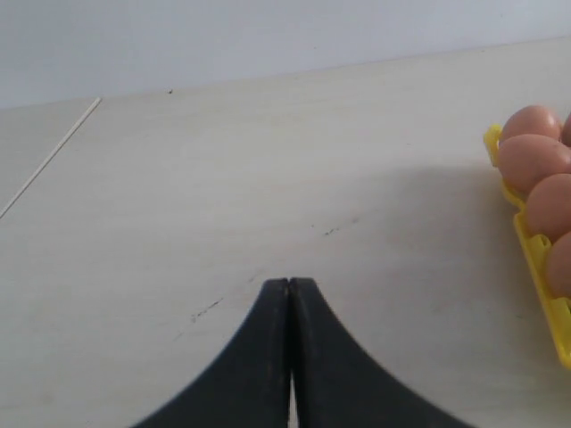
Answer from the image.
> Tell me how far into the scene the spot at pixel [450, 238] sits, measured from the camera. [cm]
Around 33.9 centimeters.
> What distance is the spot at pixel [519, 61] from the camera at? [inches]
Around 22.6 inches.
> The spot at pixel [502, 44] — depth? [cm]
Around 62.0 centimeters.
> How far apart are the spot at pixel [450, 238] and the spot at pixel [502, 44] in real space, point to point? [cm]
Around 41.3 centimeters.
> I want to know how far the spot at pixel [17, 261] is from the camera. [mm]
Around 398 millimeters.
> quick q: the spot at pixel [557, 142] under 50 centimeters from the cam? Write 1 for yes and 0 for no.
1
